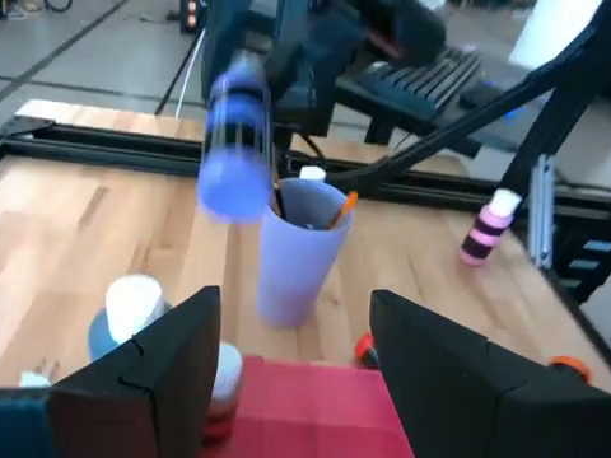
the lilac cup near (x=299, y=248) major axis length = 0.142 m
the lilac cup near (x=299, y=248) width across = 0.066 m
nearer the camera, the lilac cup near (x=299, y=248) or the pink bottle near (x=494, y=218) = The lilac cup
